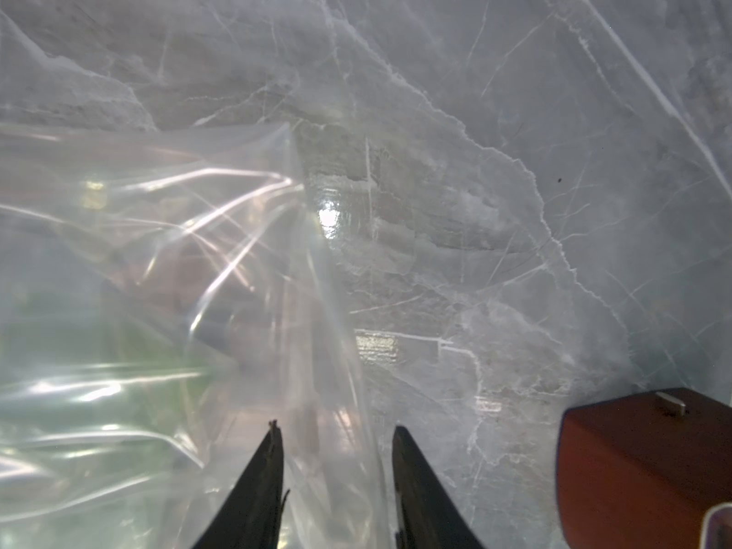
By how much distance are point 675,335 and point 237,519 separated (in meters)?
0.286

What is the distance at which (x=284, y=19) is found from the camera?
149mm

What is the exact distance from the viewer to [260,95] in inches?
5.90

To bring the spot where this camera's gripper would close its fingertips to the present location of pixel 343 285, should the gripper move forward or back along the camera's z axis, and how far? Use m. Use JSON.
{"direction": "forward", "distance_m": 0.075}

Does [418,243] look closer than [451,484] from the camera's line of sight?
Yes

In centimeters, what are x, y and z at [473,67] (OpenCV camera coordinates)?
(5.9, -10.7, 17.4)

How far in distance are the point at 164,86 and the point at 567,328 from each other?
0.262 metres

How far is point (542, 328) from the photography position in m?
0.203

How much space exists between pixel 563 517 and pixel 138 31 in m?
0.358

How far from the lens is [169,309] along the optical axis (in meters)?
0.150

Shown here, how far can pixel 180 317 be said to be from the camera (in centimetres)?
15.1

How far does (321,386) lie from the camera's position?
0.569ft

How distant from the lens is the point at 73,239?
0.136 meters

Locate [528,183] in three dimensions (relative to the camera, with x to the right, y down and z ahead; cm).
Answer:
(9.4, -5.0, 19.0)

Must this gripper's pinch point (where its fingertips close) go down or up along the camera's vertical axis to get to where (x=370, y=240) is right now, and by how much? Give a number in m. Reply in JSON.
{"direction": "up", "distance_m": 0.066}

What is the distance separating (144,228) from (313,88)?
10.8 cm

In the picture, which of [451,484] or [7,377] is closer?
[7,377]

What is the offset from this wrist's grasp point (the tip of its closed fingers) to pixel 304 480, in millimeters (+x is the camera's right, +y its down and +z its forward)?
(-28, 61, 79)

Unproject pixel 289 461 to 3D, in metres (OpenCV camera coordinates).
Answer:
(-0.044, 0.098, 0.172)

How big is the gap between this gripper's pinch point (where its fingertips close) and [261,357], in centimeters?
8.4

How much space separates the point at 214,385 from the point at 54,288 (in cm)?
8.8

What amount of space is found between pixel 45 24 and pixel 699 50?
0.360 metres

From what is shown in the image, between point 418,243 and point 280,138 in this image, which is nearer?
point 280,138

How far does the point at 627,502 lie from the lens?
0.178 metres

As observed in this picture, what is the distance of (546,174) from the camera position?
0.192 metres
